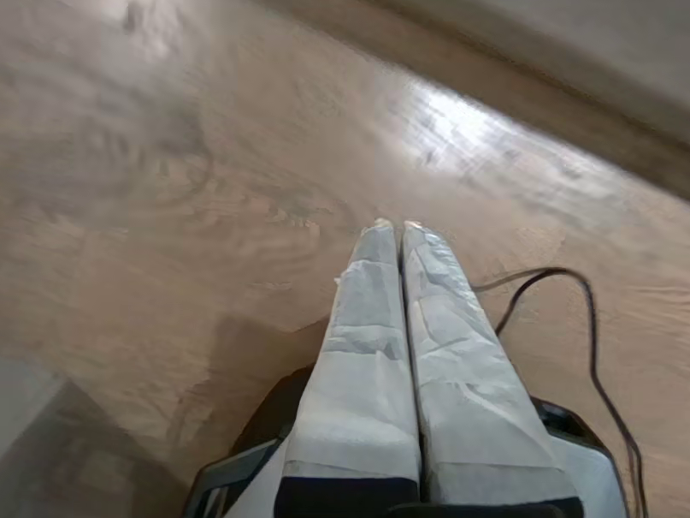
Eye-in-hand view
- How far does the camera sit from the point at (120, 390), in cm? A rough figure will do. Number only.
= 84
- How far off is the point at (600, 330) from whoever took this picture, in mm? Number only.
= 825
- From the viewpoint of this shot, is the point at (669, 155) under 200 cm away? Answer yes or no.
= yes
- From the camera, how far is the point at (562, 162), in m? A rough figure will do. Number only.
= 0.75
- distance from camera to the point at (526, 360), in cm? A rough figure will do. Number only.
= 84
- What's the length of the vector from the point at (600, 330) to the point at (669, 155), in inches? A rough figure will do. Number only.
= 11
